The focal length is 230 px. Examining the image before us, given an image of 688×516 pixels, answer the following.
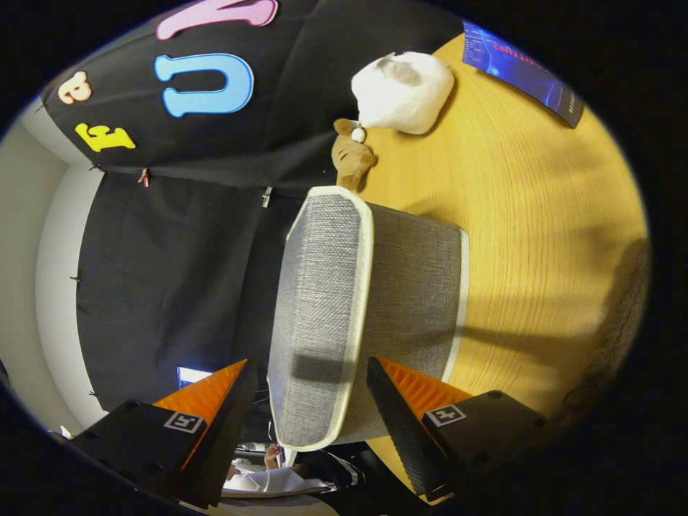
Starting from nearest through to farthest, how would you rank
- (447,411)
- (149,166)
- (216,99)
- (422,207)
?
(447,411) → (422,207) → (216,99) → (149,166)

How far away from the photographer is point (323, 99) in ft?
1.740

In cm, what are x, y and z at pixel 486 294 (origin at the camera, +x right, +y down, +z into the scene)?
(14.3, 3.9, 19.9)

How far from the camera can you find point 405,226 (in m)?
0.212

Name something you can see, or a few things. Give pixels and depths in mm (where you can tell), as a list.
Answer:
- dark blue booklet [524, 72]
- wooden table [535, 215]
- storage box [413, 287]: 205 mm
- small brown plush toy [351, 158]: 483 mm

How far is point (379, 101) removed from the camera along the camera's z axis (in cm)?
25.3

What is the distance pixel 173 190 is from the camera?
0.961 m

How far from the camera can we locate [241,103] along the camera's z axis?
1.714ft

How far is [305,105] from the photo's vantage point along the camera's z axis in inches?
21.97

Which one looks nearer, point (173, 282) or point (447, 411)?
point (447, 411)

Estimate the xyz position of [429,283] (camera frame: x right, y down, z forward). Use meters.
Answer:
(0.083, 0.027, 0.214)

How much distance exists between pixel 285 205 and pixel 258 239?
0.760 ft

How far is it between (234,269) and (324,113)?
82.3cm

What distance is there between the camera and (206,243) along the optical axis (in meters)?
0.971

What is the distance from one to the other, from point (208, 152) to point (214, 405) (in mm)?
1106

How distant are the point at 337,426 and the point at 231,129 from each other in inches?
37.68

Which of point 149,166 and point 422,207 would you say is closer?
point 422,207

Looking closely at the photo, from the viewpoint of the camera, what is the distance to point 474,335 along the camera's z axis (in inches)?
7.89
